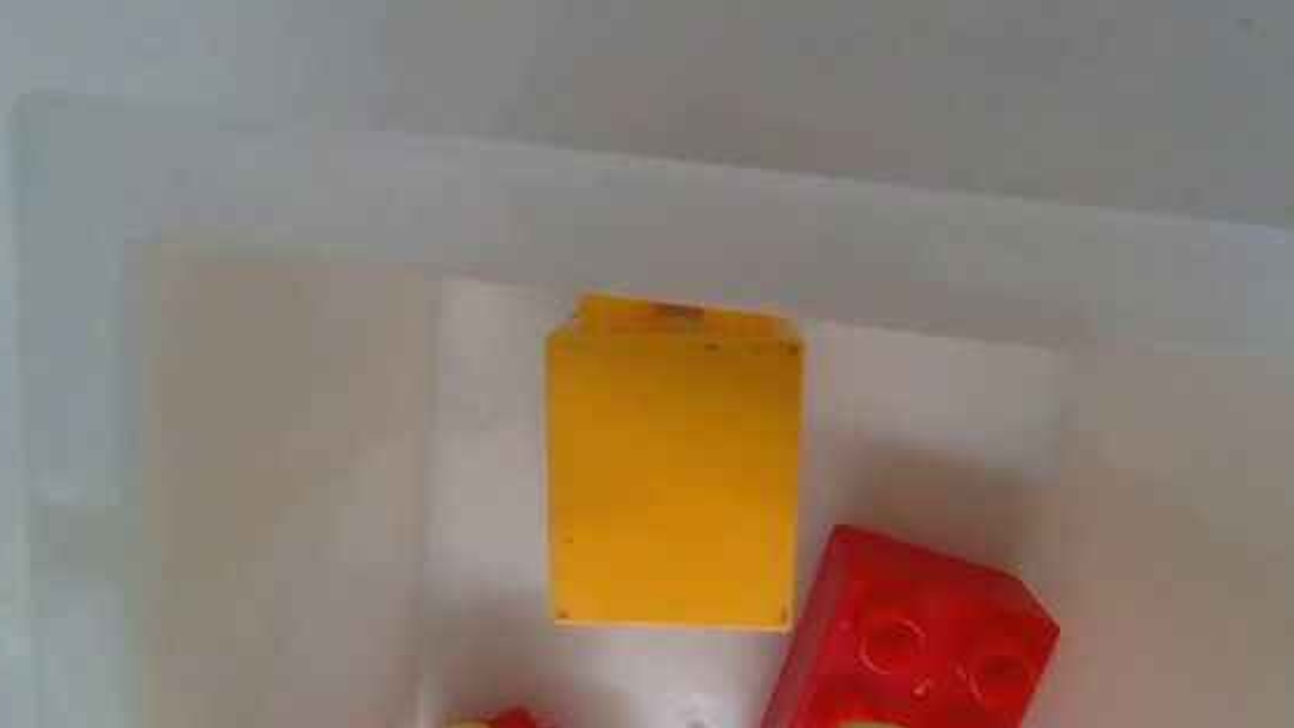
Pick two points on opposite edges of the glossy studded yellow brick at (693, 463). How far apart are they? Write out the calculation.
Actual span ~ 3.1 cm
Endpoints: (551, 458), (796, 467)
Span in the image = sqrt((796 - 551)**2 + (467 - 458)**2) = 245 px
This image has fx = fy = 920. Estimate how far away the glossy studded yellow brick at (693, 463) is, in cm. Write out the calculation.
Distance = focal length * actual span / span in the image = 920 * 3.1 / 245 = 11.6 cm
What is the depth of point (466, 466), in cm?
15.1
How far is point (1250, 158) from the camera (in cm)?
13.3
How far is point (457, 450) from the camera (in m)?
0.15
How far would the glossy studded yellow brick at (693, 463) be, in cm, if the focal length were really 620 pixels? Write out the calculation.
Distance = focal length * actual span / span in the image = 620 * 3.1 / 245 = 7.8 cm
